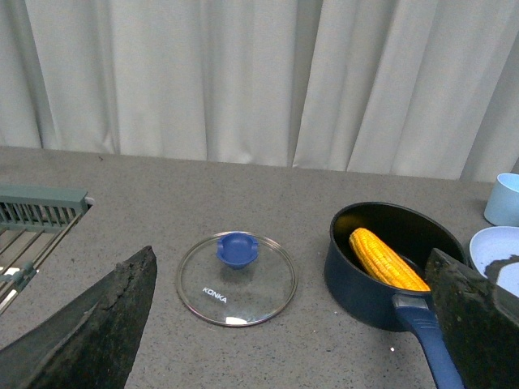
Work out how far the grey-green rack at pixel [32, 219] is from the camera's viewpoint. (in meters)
~0.628m
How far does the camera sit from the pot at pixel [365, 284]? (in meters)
~0.372m
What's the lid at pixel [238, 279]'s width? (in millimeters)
~169mm
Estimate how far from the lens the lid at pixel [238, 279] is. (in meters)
~0.456m
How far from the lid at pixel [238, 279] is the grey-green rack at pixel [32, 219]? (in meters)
~0.454m
